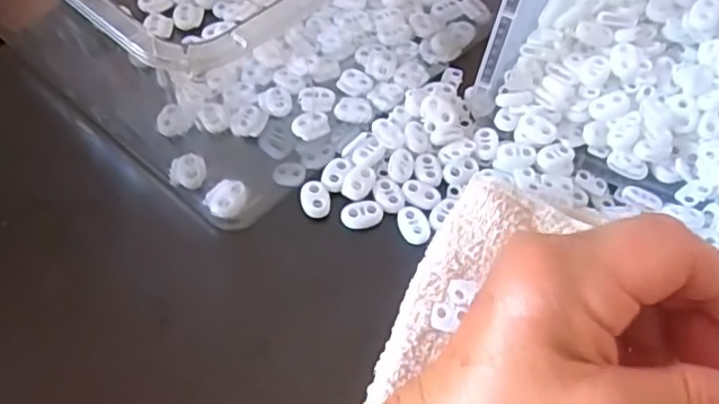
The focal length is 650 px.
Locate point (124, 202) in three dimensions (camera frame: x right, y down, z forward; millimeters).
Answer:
(-129, 0, 355)

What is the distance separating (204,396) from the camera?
0.302 metres

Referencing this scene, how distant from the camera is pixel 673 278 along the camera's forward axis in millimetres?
189

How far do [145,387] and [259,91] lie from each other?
0.186 m

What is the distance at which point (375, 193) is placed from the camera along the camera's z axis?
14.01 inches

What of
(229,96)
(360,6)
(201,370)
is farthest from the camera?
(360,6)

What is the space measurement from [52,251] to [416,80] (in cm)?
23.1

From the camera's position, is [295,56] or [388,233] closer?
[388,233]

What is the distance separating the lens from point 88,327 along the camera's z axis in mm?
315

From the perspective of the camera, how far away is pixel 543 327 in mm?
179

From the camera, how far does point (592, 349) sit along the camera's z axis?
0.182 meters

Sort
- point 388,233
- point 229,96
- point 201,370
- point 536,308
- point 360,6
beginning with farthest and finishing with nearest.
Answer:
point 360,6 → point 229,96 → point 388,233 → point 201,370 → point 536,308

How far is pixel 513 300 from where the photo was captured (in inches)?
7.29

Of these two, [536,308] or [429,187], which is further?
[429,187]

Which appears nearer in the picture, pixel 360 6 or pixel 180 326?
pixel 180 326

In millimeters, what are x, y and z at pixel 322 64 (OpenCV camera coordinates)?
(-23, -86, 409)

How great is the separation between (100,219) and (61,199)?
0.092ft

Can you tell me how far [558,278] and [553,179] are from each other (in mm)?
192

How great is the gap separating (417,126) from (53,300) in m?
0.216

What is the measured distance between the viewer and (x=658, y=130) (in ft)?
1.177

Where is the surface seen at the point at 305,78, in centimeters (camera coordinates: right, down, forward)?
(-3.3, -7.7, 40.2)

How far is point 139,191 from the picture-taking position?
0.358 meters

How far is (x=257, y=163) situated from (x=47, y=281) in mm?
123
